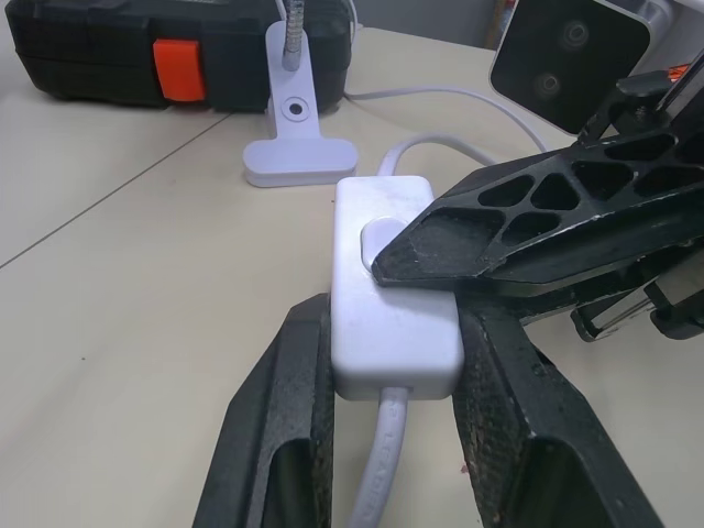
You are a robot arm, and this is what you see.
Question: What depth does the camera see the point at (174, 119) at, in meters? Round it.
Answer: about 0.33 m

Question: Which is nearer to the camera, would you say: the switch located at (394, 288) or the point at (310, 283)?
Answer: the switch located at (394, 288)

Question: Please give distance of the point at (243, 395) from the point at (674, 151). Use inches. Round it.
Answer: about 4 in

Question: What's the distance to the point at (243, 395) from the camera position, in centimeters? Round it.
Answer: about 7 cm

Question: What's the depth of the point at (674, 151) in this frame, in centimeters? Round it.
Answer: about 8 cm

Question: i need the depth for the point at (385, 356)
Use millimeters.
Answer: about 75 mm

